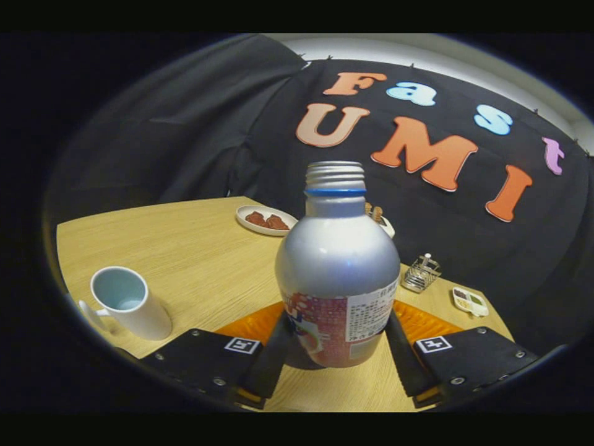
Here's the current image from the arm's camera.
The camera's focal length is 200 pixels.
Euclidean distance the surface at (276,97) to the orange coaster near (427,322): 114.6 cm
further back: the surface at (369,140) or the capless silver metal bottle near (337,279): the surface at (369,140)
the surface at (276,97) to the orange coaster near (427,322) depth separation: 76.3 cm
est. distance the capless silver metal bottle near (337,279) to the surface at (413,159): 72.9 cm
